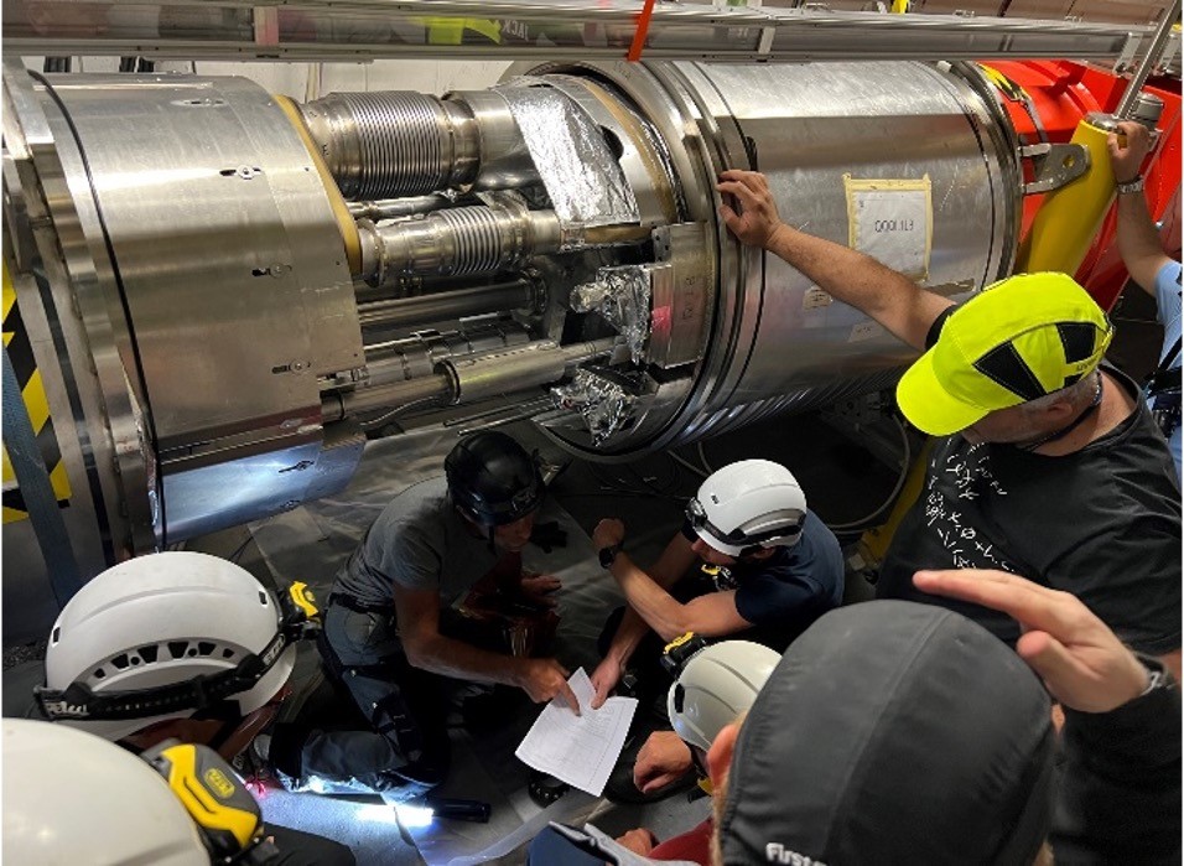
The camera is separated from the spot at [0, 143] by 1.318 m.
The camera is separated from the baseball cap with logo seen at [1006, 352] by 1.503 m.
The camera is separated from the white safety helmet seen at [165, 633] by 1.378 m.
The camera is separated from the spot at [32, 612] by 1.509 m.
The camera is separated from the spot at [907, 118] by 1.948 m.
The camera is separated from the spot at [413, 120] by 1.676 m.
